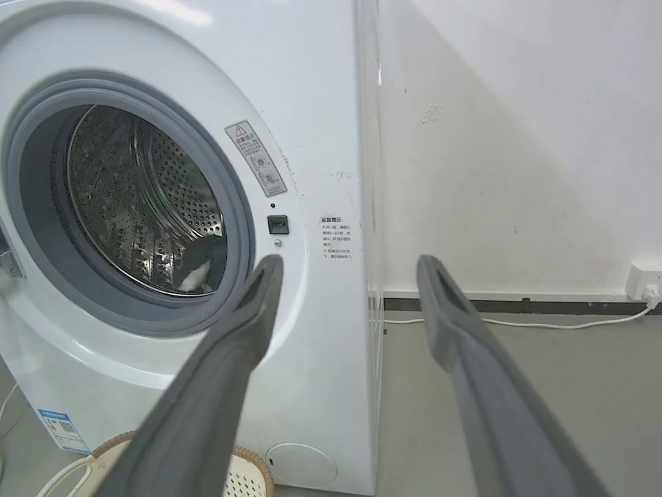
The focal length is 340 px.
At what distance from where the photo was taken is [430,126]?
2.725ft

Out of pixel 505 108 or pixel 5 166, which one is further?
pixel 505 108

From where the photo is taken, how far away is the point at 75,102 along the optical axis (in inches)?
15.34

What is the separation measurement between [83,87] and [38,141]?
124 millimetres

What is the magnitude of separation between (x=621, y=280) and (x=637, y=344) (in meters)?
0.175

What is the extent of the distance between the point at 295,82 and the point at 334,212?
0.406 feet

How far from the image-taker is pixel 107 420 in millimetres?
562

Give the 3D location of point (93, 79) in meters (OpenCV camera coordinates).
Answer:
(-0.257, -0.183, 0.380)

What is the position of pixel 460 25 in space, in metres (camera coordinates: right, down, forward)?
(0.282, -0.481, 0.743)

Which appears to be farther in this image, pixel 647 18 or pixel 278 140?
pixel 647 18

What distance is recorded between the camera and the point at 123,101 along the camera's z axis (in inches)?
14.82

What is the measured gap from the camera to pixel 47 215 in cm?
49.8

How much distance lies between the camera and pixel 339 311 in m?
0.396

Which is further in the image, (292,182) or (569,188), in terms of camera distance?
(569,188)

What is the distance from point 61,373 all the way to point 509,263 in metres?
1.015

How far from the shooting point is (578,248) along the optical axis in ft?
2.826

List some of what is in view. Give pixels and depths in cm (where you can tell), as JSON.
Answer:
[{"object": "socket", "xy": [651, 280], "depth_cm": 84.2}, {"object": "white cable", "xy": [573, 327]}, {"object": "plush laundry", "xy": [196, 274], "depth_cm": 60.4}]

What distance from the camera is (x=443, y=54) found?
0.769 meters
